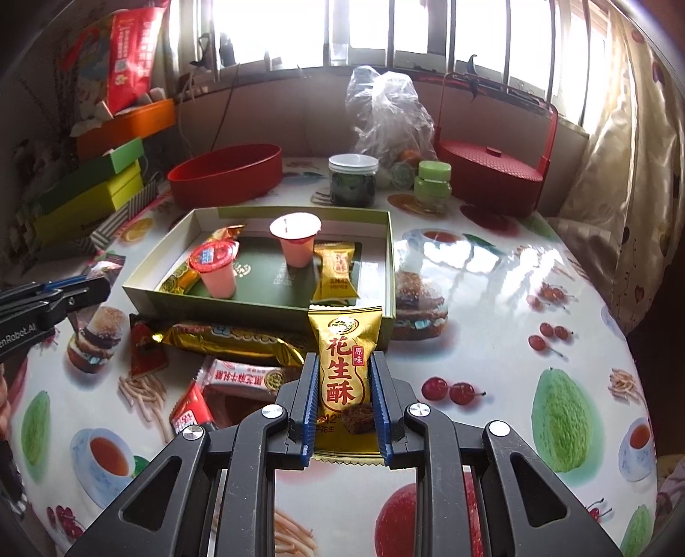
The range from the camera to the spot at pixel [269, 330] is 17.4 centimetres.
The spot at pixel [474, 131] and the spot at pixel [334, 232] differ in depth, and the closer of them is the spot at pixel [334, 232].
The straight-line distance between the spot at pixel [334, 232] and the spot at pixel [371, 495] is 25.3 centimetres.
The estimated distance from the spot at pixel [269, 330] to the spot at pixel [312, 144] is 52.2 centimetres.
